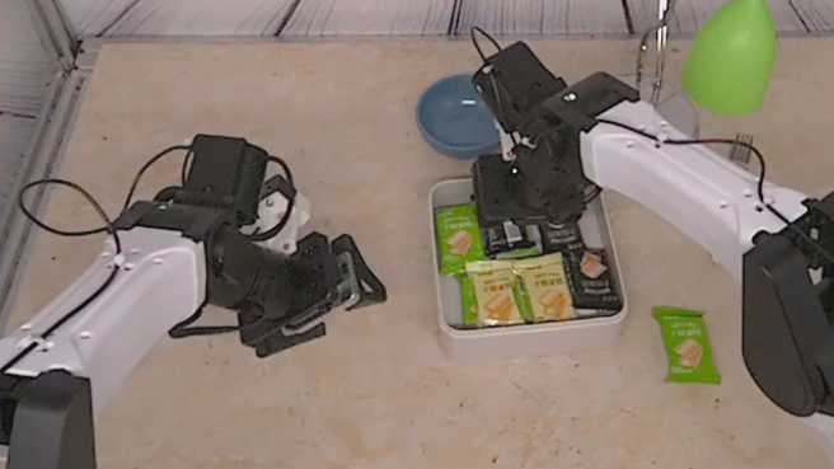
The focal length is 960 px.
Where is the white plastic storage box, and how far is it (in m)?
(601, 334), 0.955 m
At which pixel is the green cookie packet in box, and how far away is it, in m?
(459, 231), 1.011 m
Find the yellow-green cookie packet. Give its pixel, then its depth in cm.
(499, 301), 95.9 cm
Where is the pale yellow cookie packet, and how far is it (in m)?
(542, 284), 0.971 m
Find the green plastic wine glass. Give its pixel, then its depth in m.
(731, 71), 0.905 m
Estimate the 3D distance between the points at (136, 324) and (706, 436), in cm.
56.5
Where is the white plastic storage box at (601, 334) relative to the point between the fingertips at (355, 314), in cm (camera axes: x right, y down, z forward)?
23.8, 3.3, 6.1
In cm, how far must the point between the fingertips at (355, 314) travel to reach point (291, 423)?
12.7
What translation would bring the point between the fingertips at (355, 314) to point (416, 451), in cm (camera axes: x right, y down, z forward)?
5.7, 12.8, -0.1
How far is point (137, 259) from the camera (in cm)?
60.9
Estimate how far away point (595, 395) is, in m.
0.928
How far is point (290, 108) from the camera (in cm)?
118.0
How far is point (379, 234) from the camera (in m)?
1.063
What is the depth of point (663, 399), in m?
0.927
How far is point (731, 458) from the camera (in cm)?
89.1
